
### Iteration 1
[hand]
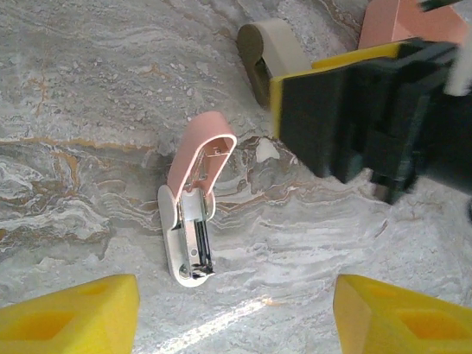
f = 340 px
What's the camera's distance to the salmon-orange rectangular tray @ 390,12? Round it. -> 28 cm.
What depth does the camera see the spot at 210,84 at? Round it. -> 23 cm.

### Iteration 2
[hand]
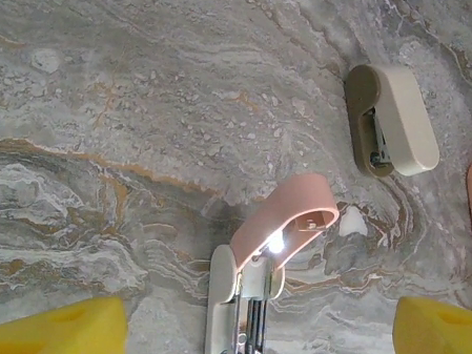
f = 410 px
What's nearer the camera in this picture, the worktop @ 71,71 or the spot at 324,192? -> The spot at 324,192.

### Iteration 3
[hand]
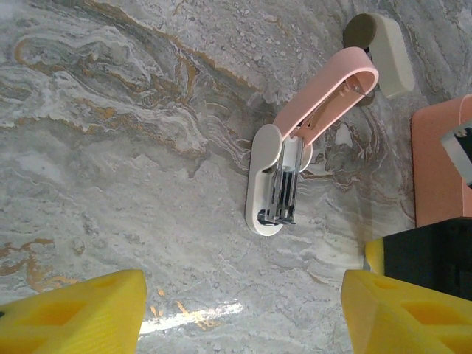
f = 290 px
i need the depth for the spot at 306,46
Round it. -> 21 cm.
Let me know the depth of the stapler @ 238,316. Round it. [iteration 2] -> 19 cm.

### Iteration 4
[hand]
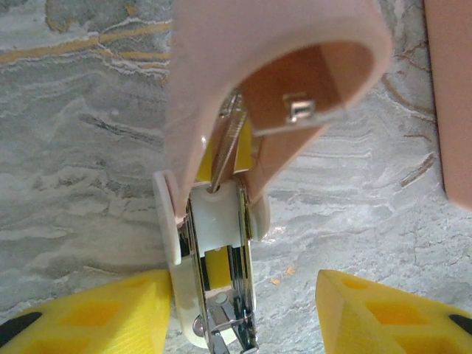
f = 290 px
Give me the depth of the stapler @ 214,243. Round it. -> 8 cm.
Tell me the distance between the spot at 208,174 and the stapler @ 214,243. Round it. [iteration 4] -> 2 cm.
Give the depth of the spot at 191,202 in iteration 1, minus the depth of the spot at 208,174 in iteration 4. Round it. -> 13 cm.
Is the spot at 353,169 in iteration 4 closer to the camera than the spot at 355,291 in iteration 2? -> Yep.
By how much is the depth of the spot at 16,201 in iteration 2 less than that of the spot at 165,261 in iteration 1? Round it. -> 5 cm.
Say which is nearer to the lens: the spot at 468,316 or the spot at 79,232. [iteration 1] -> The spot at 468,316.
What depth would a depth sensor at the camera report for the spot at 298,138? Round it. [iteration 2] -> 23 cm.
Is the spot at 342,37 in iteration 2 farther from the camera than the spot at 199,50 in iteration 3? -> Yep.
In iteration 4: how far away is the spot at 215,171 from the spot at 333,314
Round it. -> 5 cm.
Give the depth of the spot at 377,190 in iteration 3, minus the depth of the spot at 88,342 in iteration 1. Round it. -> 19 cm.
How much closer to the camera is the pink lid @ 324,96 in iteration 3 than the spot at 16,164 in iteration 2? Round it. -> 3 cm.
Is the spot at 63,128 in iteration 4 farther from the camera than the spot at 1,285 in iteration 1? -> Nope.
